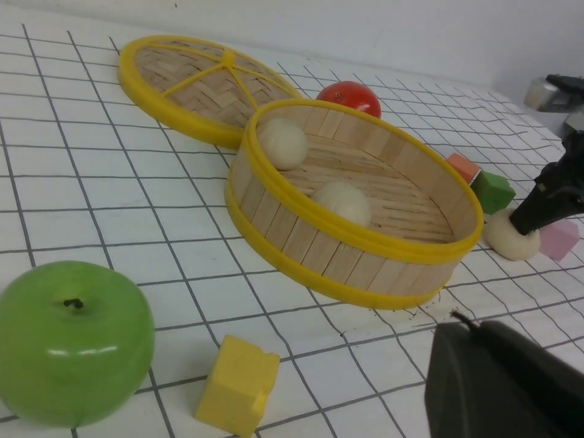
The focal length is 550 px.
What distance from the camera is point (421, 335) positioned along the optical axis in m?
0.439

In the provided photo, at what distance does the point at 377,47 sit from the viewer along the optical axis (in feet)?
3.051

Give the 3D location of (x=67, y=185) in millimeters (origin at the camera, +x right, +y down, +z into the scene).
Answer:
(-173, -26, 414)

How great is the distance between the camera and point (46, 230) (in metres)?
0.369

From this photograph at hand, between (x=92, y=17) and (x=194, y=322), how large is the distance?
1.571ft

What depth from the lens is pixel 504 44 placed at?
1.067m

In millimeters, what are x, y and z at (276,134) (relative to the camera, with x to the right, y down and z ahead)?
(-13, -72, 468)

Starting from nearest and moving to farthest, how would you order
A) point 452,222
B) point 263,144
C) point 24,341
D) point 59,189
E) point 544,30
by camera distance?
point 24,341
point 59,189
point 263,144
point 452,222
point 544,30

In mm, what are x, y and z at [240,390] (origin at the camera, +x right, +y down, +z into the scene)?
(-27, 91, 290)

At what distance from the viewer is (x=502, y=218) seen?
1.912 ft

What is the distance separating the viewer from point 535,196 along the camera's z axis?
54.0cm

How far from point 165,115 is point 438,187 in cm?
27.6

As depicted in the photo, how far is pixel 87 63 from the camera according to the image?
574mm

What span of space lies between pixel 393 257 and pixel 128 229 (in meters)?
0.196

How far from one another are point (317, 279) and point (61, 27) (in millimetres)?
429

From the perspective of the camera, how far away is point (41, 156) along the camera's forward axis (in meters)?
0.427

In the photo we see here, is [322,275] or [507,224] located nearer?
[322,275]

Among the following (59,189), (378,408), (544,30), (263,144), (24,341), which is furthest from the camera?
(544,30)

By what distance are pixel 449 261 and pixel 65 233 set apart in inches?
11.31

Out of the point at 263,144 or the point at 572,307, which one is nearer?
the point at 263,144

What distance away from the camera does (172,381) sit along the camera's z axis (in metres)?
0.318

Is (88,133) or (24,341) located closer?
(24,341)

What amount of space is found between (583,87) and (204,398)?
0.401 m
